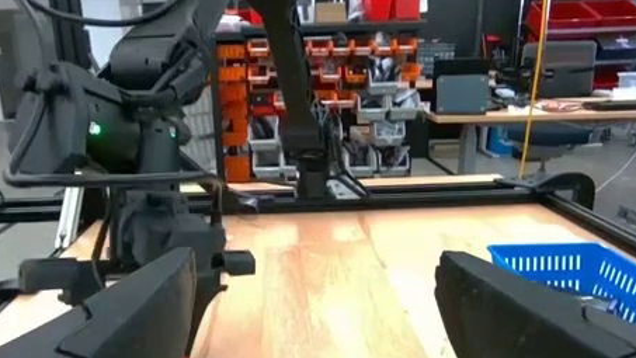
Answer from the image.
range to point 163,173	33.1 centimetres
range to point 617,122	226.9 centimetres
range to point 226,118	260.6 centimetres
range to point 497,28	487.6 centimetres
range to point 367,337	41.8 centimetres
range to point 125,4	461.1 centimetres
